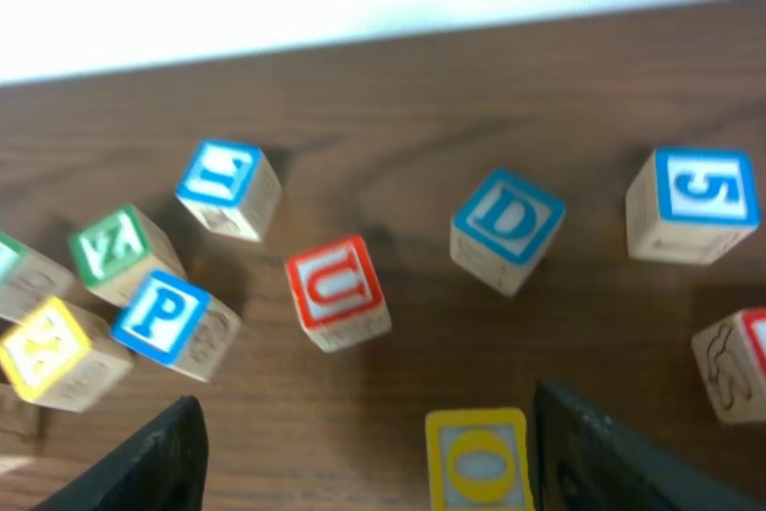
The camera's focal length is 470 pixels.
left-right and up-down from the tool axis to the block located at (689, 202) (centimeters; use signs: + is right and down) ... 11, -2
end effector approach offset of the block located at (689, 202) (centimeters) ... 8
